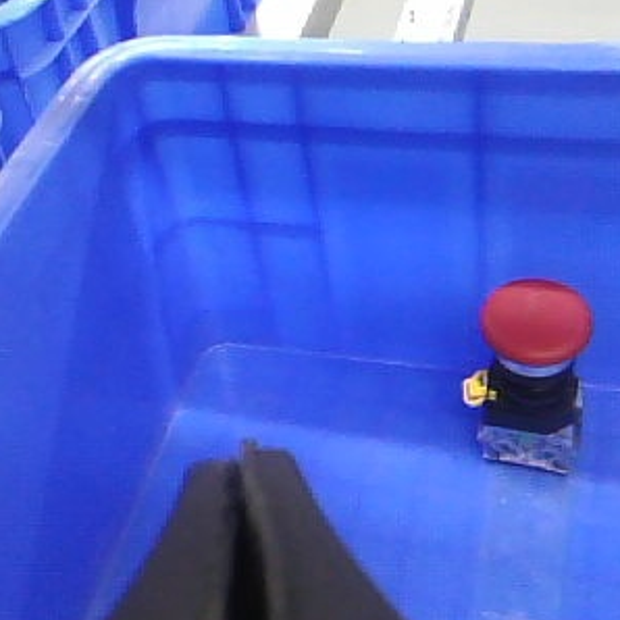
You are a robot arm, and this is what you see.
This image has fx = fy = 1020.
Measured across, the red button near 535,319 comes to 3.6 centimeters.
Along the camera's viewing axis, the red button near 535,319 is 34.6 centimeters out.
